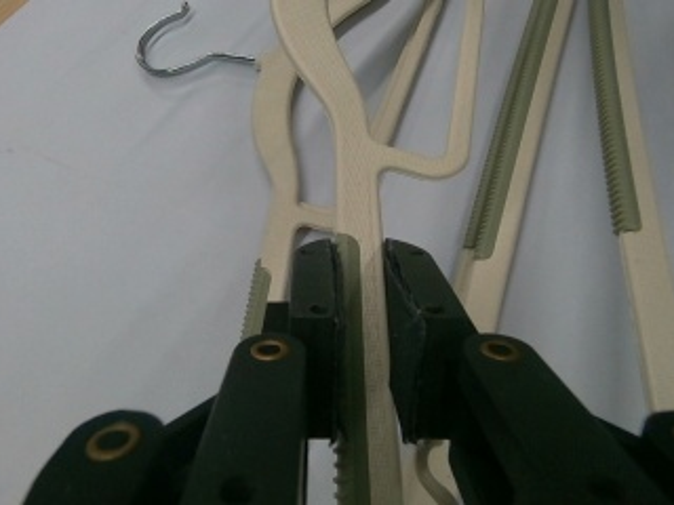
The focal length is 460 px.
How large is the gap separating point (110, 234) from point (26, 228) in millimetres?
48

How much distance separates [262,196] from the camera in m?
0.197

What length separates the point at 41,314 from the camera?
19.0cm

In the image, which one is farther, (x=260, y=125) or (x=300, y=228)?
(x=260, y=125)

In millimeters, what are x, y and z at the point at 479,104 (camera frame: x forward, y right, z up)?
(199, 61, 64)

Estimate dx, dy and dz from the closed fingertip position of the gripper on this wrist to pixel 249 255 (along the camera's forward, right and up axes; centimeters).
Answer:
(7.2, -3.9, 0.6)

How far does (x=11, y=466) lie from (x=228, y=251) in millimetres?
115

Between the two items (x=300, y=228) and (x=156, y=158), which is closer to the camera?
(x=300, y=228)

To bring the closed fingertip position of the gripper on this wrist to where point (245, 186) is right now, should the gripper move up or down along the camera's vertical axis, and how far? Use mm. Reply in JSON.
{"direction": "up", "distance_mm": 37}

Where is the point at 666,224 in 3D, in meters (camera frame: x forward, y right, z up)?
(0.166, 0.115, 0.010)

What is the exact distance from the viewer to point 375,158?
10.9 centimetres

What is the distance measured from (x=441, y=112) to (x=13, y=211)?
0.688 feet

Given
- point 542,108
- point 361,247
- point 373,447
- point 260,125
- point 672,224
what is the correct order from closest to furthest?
point 373,447, point 361,247, point 672,224, point 542,108, point 260,125

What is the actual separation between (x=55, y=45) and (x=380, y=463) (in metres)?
0.304

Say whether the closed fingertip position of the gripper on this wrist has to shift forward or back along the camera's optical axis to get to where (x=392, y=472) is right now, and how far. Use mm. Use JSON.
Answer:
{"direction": "back", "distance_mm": 36}

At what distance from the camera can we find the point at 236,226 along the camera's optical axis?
0.193 metres

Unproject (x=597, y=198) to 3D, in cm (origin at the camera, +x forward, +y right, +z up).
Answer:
(17.4, 9.6, 2.0)

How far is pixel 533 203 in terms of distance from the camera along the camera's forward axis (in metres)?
0.177

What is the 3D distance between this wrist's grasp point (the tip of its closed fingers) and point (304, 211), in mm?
80

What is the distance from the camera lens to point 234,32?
0.244m

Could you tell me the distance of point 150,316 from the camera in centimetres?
18.1

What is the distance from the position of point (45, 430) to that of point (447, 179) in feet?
0.608

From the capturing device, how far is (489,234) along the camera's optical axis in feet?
0.561

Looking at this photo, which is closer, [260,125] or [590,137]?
[590,137]

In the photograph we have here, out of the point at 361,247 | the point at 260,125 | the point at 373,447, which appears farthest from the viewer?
the point at 260,125

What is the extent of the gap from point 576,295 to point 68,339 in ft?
0.641

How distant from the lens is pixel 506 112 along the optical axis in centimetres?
19.3
